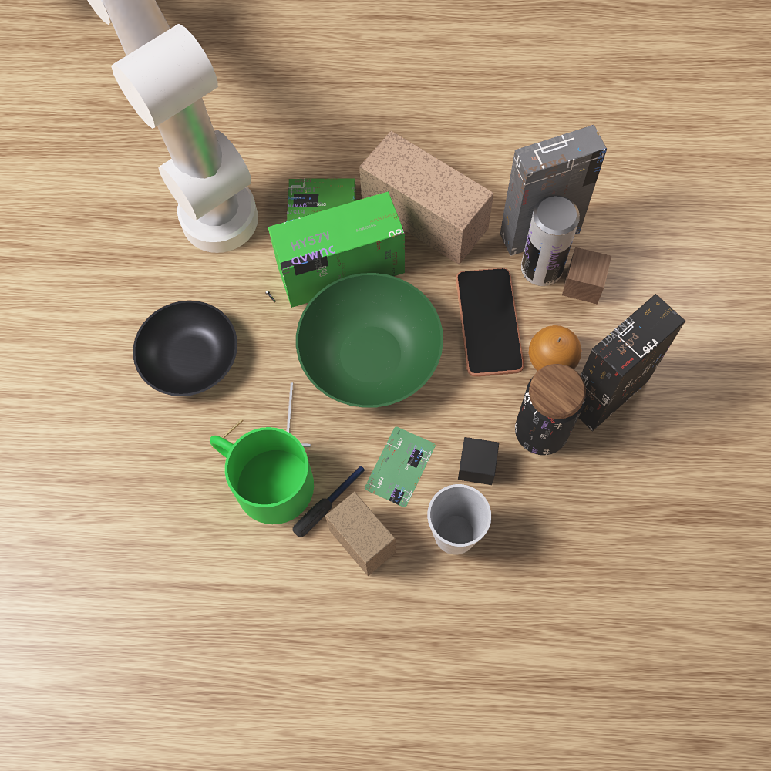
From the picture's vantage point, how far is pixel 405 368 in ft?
3.923

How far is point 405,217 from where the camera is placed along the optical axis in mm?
1241

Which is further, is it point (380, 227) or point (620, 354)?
point (380, 227)

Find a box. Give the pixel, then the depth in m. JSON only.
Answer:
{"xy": [550, 176], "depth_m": 1.107}

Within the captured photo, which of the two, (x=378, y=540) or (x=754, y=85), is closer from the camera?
(x=378, y=540)

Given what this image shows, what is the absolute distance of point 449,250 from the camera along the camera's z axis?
1.237 m

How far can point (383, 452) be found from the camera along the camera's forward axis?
3.811ft

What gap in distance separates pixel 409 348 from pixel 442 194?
19.0 cm

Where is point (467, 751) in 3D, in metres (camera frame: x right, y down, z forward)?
(0.087, 0.387, 1.039)

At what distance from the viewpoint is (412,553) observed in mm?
1118

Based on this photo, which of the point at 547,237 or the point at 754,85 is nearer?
the point at 547,237

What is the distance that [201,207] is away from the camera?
1164 mm

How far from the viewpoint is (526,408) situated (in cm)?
106.6

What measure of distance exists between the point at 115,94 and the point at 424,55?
43.3cm

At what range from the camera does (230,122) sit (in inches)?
52.75

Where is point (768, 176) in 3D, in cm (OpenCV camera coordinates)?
(50.4, -27.5, 129.4)

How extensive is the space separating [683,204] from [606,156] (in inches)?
4.76

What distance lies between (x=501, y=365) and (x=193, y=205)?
0.413m
